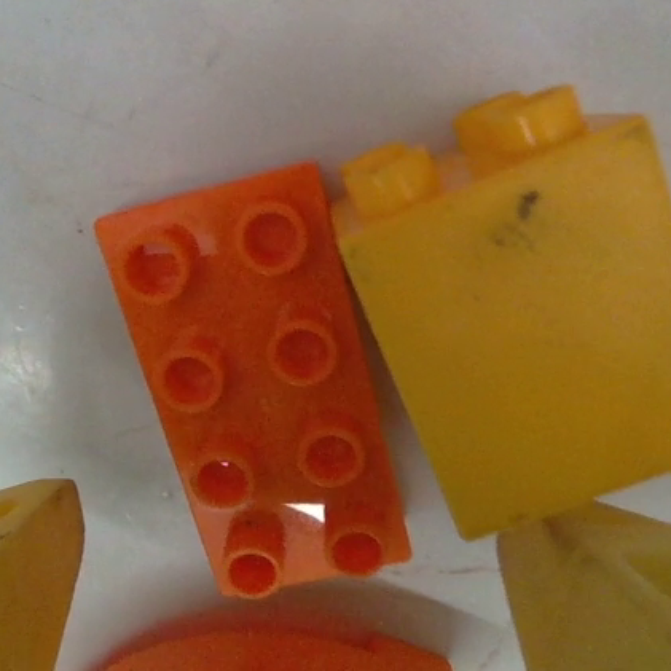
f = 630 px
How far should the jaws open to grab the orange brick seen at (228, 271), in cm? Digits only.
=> 3.0
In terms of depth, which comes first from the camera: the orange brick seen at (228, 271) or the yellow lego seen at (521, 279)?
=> yellow lego
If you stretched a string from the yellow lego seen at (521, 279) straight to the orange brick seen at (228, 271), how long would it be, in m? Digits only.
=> 0.038
